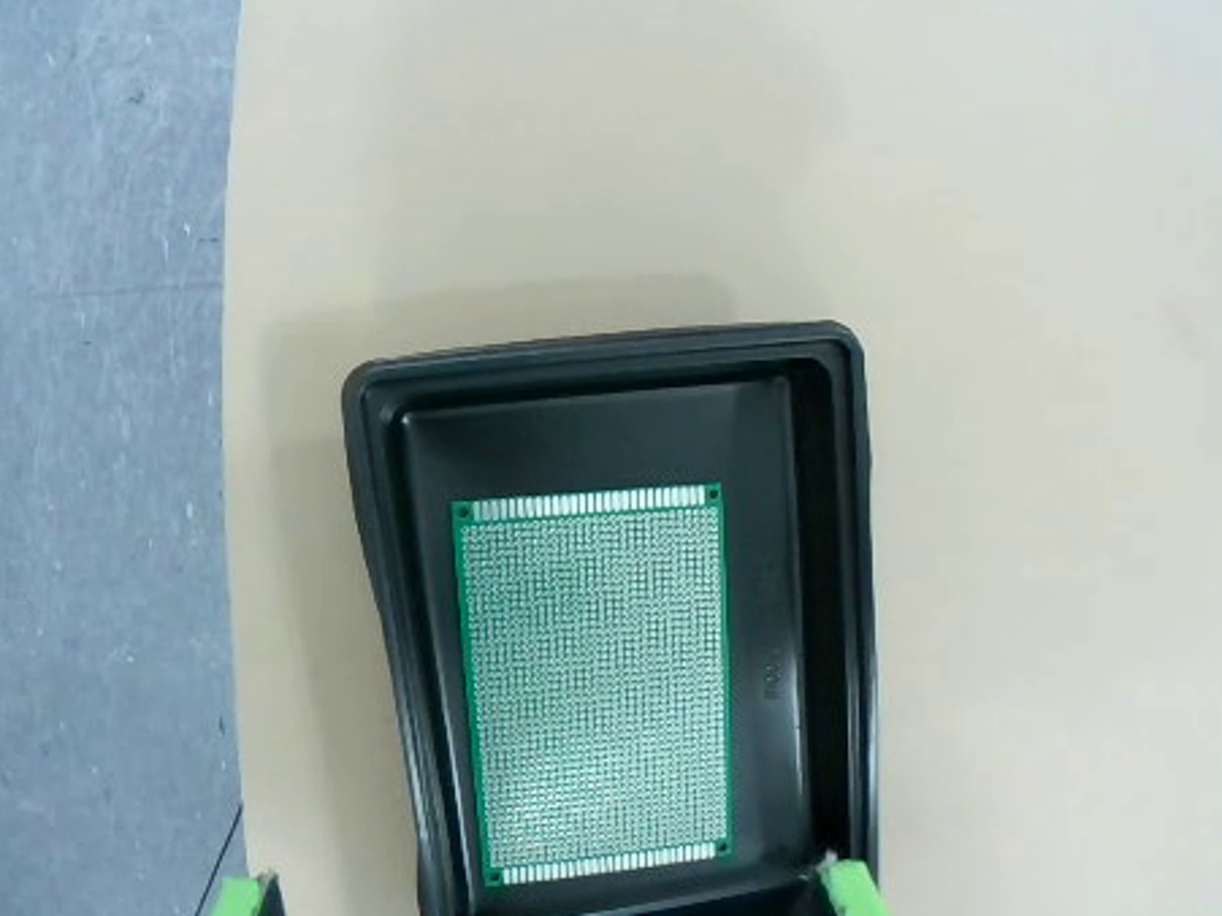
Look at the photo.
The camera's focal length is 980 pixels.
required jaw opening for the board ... 7.8 cm
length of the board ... 11.7 cm
